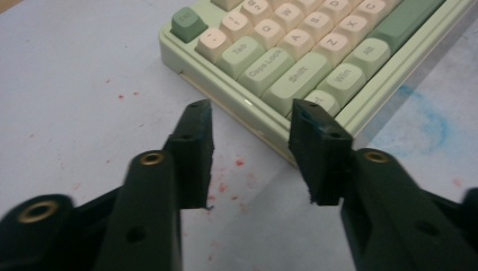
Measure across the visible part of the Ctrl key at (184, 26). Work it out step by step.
Actual size ≈ 1.9 cm
Edges: (176, 35), (197, 14)
Size in the image = √((197 - 176)² + (35 - 14)²) = 30 px
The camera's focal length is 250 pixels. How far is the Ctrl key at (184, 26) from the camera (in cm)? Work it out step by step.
Distance from the camera = focal length · actual size / size in the image = 250 · 1.9 / 30 = 15.8 cm
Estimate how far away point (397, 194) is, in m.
0.061
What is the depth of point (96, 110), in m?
0.185
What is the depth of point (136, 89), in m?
0.188
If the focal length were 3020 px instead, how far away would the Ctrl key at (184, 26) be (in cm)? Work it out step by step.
Distance from the camera = focal length · actual size / size in the image = 3020 · 1.9 / 30 = 191.3 cm
